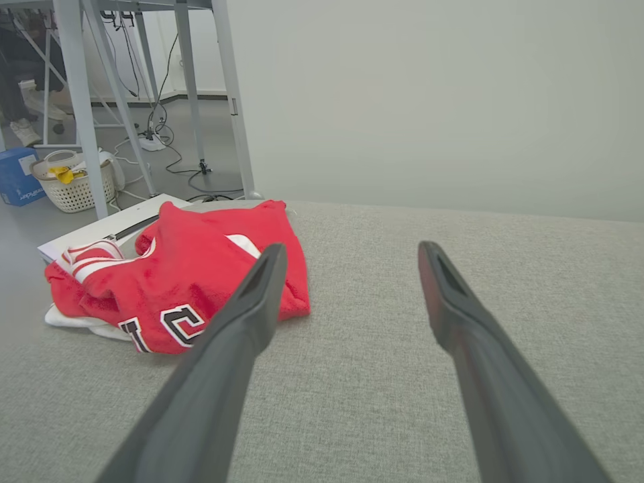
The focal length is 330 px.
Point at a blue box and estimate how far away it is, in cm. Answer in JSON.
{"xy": [7, 165], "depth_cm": 105.1}
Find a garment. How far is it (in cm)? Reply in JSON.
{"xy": [156, 294], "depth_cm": 21.8}
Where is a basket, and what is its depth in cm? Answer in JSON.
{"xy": [70, 196], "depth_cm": 104.1}
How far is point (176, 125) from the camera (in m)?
1.98
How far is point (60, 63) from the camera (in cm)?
156.0
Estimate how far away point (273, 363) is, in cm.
22.7
